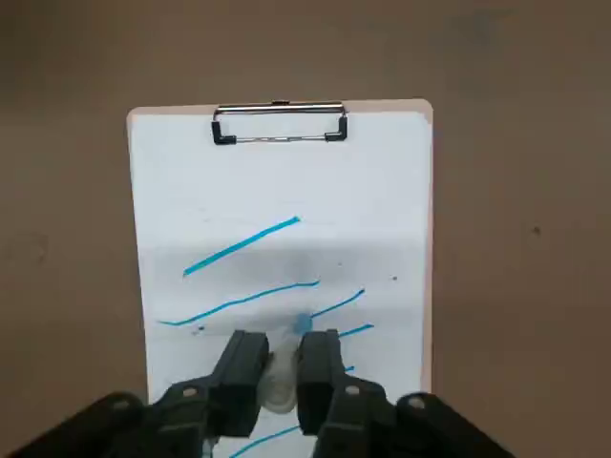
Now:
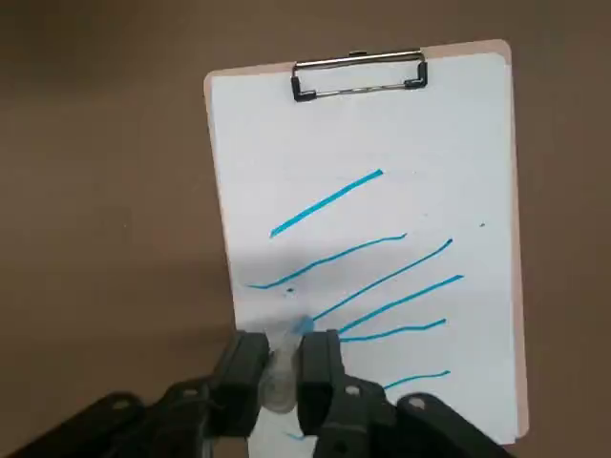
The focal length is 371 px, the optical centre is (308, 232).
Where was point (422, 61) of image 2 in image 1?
[342, 115]
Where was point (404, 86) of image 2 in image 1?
[324, 138]
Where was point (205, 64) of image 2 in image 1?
[128, 101]
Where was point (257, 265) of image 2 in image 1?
[169, 302]
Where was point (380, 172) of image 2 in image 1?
[296, 219]
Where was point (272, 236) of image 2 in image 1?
[186, 274]
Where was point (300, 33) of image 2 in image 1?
[224, 78]
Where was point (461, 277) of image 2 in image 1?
[371, 326]
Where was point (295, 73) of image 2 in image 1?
[216, 118]
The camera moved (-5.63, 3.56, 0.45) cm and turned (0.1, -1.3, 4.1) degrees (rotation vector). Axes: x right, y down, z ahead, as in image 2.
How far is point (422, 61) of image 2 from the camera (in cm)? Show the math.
Match in image 1: (342, 115)
Lens distortion: small
Without the rotation = (342, 115) rotated by (-0.1, 1.3, -4.1) degrees = (342, 113)
Disparity in x = 342 - 422 = -80 px
Pixels from centre = 342 - 308 = 34 px
Depth = (focal length × move right - pixels from centre × move ahead) / disparity = (371 × (-5.63) - 34 × 0.45) / (-80) = (-2088.73 - 15.3) / (-80) = -2104.03 / (-80) = 26.3 cm
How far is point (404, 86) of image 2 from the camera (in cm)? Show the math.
Match in image 1: (324, 138)
Lens distortion: small
Without the rotation = (324, 138) rotated by (-0.1, 1.3, -4.1) degrees = (326, 137)
Disparity in x = 326 - 404 = -78 px
Pixels from centre = 326 - 308 = 18 px
Depth = (focal length × move right - pixels from centre × move ahead) / disparity = (371 × (-5.63) - 18 × 0.45) / (-78) = (-2088.73 - 8.1) / (-78) = -2096.83 / (-78) = 26.9 cm
